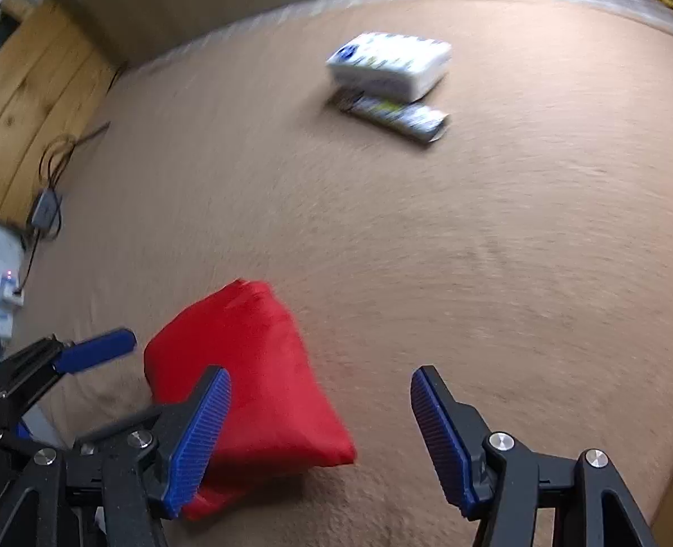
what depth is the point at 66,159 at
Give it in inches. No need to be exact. Approximately 18 in.
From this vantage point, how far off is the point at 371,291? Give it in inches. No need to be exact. Roughly 7 in.
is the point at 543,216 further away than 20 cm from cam No.
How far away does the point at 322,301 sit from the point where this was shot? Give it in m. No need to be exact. Roughly 0.19 m.
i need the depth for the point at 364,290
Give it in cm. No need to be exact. The point at 364,290 sits about 19 cm away.
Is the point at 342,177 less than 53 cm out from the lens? Yes.
